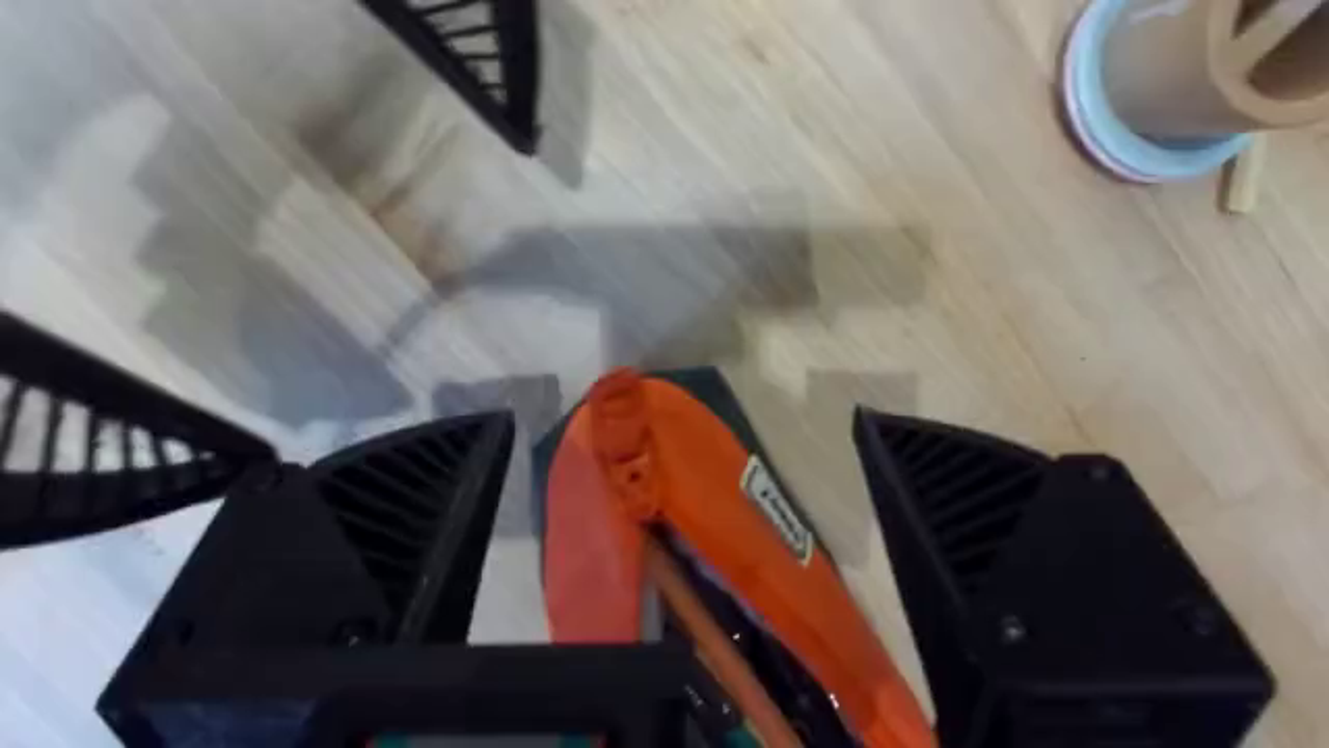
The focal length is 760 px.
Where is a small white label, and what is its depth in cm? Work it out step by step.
Pixel: (763, 491)
Edge pixels: (745, 466), (809, 558)
Apparent size = √((809 − 745)² + (558 − 466)²) = 112 px
True size ≈ 3.7 cm
Distance from the camera = focal length × true size ÷ apparent size = 760 × 3.7 ÷ 112 = 25.1 cm
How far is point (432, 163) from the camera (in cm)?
27.3
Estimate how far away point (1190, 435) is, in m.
0.313
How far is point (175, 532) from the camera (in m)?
0.278
